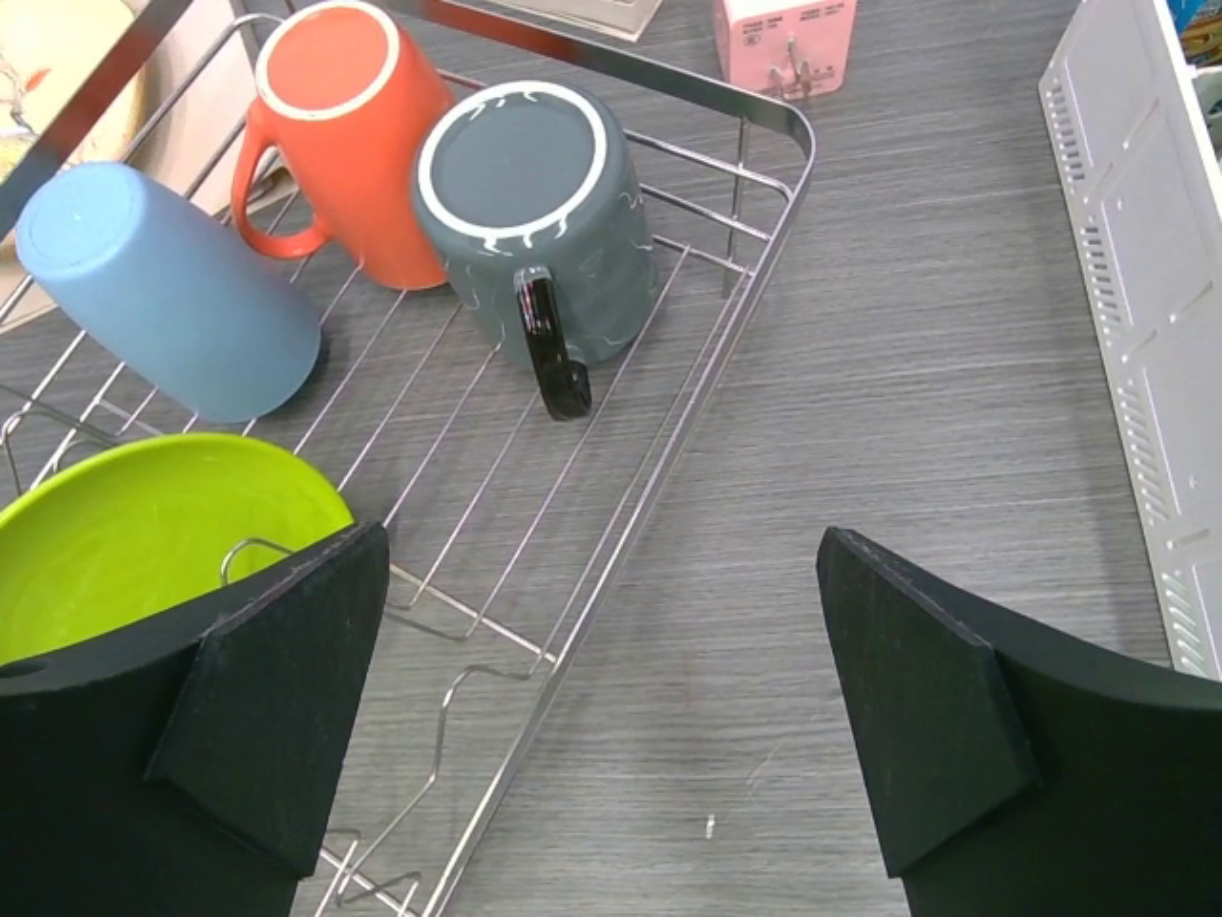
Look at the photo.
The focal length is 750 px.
Operator: Which side of centre, right or left, is the only one the part of the lime green plate at pixel (128,533) is present in?
Robot: left
Operator: Interpolating halfway from the light blue mug at pixel (142,268) toward the dark grey mug at pixel (524,190), is the new point to the left or right of where you started?
Robot: right
